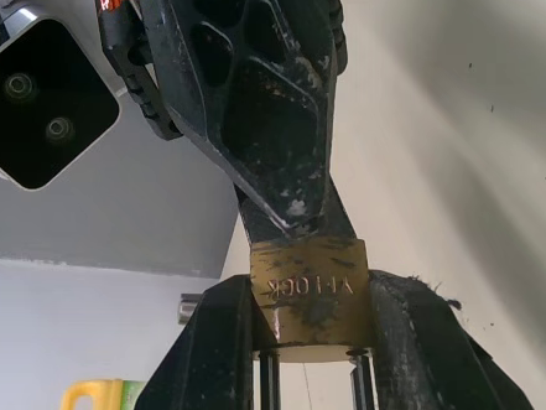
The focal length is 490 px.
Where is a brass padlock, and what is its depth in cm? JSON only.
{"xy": [311, 295], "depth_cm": 8.9}
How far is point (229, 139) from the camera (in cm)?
8.0
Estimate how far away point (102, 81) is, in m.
0.152
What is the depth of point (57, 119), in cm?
14.8
